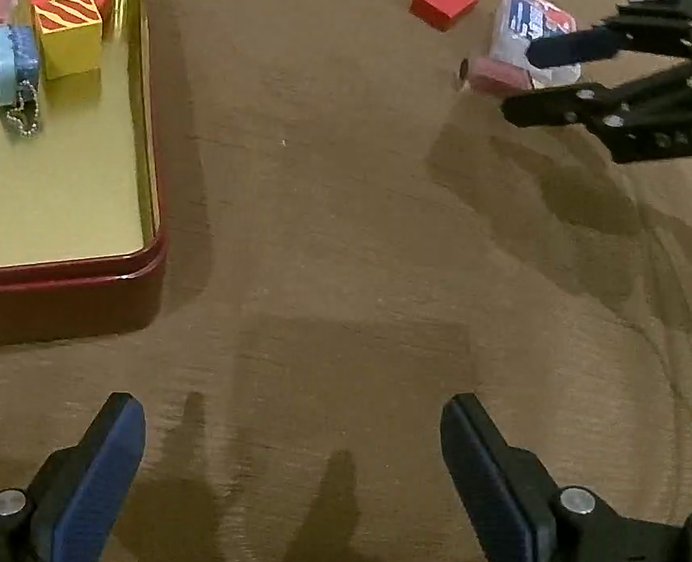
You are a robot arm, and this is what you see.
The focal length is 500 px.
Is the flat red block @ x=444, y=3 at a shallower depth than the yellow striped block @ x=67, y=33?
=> no
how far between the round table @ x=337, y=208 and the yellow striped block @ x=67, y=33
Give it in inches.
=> 6.2 inches
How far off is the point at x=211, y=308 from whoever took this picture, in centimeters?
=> 18.6 centimeters
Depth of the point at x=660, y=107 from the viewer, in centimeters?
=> 15.8 centimeters
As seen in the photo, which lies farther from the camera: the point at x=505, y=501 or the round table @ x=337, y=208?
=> the round table @ x=337, y=208
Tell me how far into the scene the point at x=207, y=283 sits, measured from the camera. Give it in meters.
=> 0.190 meters
